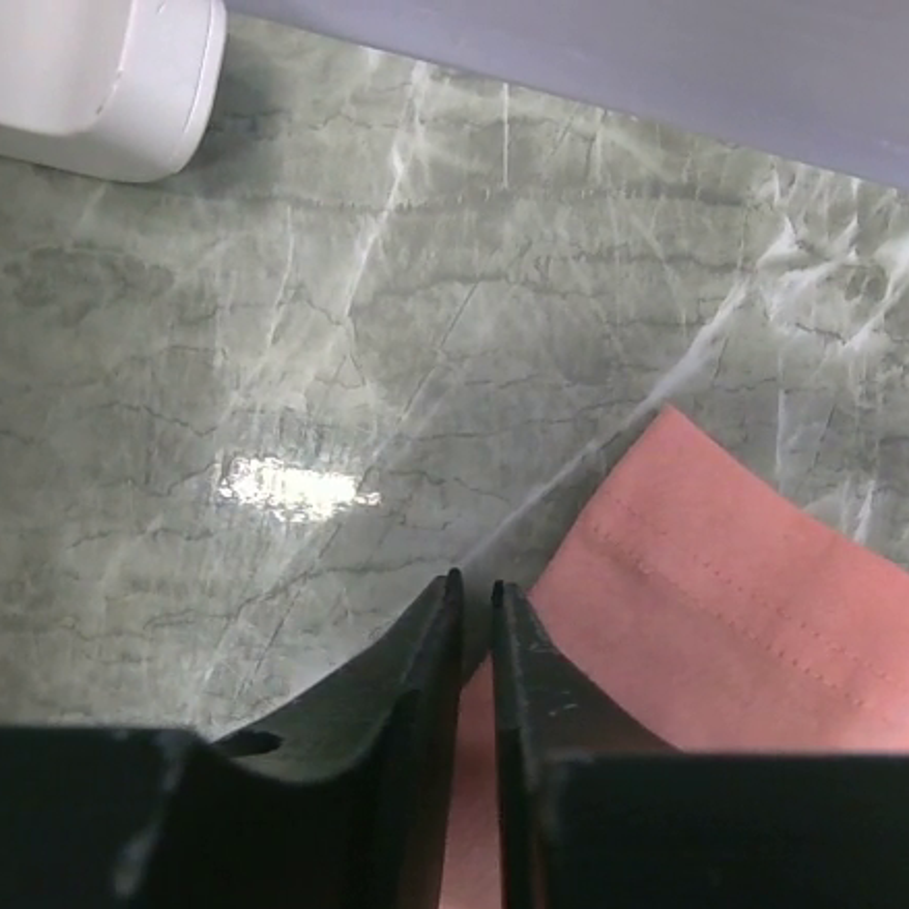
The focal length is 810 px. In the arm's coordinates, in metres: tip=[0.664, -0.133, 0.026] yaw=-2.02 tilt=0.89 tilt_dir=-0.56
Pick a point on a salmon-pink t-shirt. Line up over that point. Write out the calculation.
Salmon-pink t-shirt: at (781, 663)
Spot straight below the gripper: (474, 595)
Offset right in the picture: about 0.058 m
Offset up in the picture: about -0.013 m
Picture right, in the arm's axes = (cos(yaw), sin(yaw)) = (cos(-2.02), sin(-2.02)) = (-0.434, -0.901)
Picture up, in the arm's axes = (-sin(yaw), cos(yaw)) = (0.901, -0.434)
Move = offset right * picture right + offset up * picture up = 0.058 * (-0.434, -0.901) + (-0.013) * (0.901, -0.434) = (-0.037, -0.047) m
Target = tip + move = (0.664, -0.133) + (-0.037, -0.047) = (0.627, -0.180) m
Length of the move = sqrt((-0.037)^2 + (-0.047)^2) = 0.060 m
Lined up before moving (within 0.02 m)? 0.060 >= 0.02, so no
